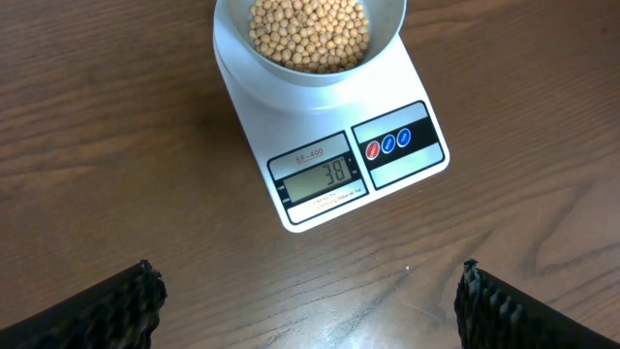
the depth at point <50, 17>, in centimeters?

Estimated at 26.6 cm.

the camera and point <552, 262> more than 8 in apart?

yes

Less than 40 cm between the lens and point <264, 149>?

yes

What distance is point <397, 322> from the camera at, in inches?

Approximately 10.1 in.

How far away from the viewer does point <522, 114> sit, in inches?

11.6 in from the camera.

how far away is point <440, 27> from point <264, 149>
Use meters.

The distance is about 0.207 m.

